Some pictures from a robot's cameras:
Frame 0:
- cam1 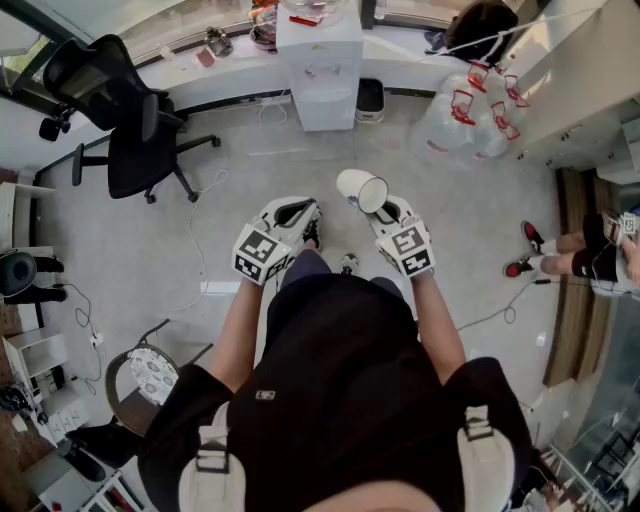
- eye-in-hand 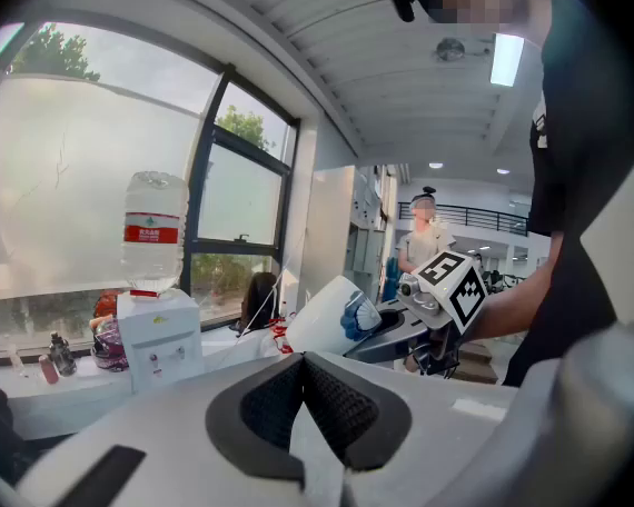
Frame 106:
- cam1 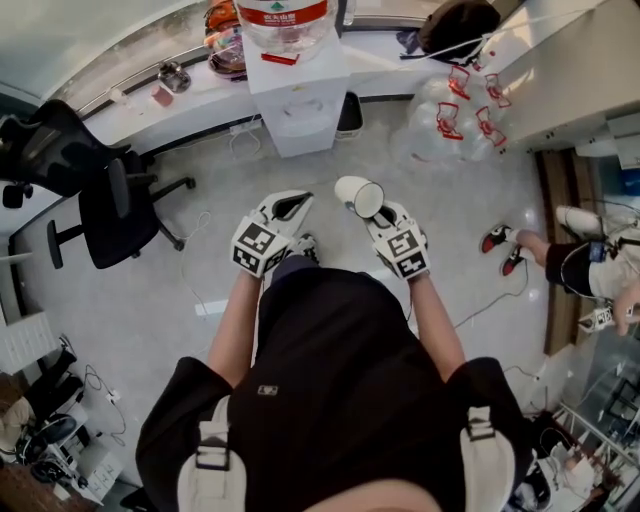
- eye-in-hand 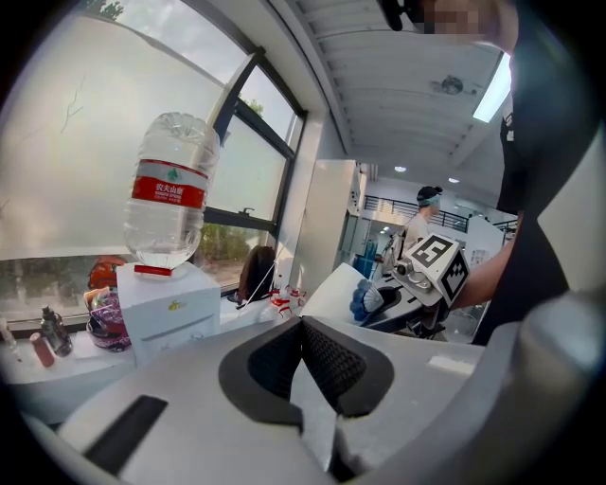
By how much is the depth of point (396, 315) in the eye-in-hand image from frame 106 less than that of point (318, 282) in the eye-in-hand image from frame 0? 1.33 m
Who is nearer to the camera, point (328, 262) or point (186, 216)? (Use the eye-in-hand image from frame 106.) point (186, 216)
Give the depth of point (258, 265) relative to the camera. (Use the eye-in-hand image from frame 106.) 1.19 m
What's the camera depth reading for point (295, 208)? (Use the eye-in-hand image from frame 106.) 1.51 m
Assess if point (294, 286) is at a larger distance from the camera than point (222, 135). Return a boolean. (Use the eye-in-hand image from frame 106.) true
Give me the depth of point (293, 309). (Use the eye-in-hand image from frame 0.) 1.56 m
